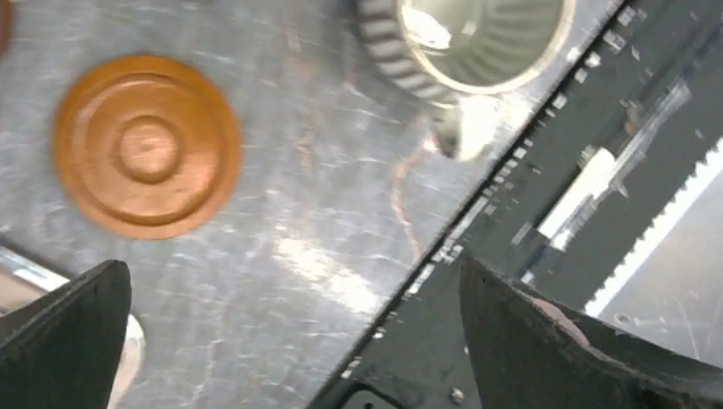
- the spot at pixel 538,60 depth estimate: 11 in
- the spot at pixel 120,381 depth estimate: 14 in
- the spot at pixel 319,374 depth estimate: 16 in
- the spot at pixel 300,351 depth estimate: 15 in
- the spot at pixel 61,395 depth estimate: 4 in
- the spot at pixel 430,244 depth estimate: 15 in
